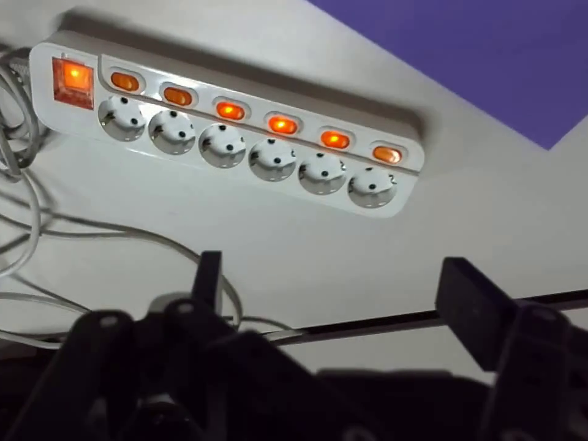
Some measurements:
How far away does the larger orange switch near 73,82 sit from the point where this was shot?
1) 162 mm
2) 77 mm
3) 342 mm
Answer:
3
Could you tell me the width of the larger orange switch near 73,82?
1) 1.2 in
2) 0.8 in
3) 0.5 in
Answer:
1
